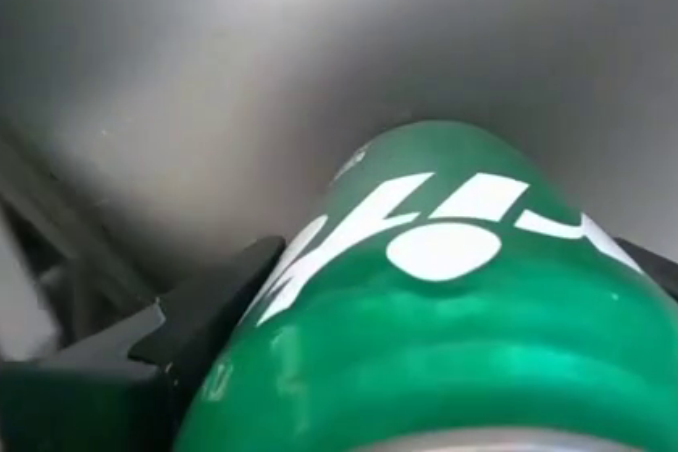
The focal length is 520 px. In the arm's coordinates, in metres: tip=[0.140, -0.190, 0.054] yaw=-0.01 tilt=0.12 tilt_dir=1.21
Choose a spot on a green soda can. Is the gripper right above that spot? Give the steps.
Green soda can: at (452, 307)
Going straight down, the gripper lands at: (416, 182)
Offset right in the image ≈ -0.006 m, ignoring height (the point only appears right of the landing spot because of the viewpoint)
Offset up in the image ≈ 0.017 m, ignoring height (the point only appears below the landing spot because of the viewpoint)
Image right, in the arm's axes = (cos(yaw), sin(yaw)) = (cos(-0.01), sin(-0.01)) = (1.000, -0.010)
Image up, in the arm's axes = (-sin(yaw), cos(yaw)) = (0.010, 1.000)
Move = offset right * image right + offset up * image up = -0.006 * (1.000, -0.010) + 0.017 * (0.010, 1.000) = (-0.006, 0.017) m
Goal = tip + move = (0.140, -0.190) + (-0.006, 0.017) = (0.134, -0.173) m
Length of the move = sqrt((-0.006)^2 + 0.017^2) = 0.018 m
Lined up (within 0.02 m)? 0.018 < 0.02, so yes
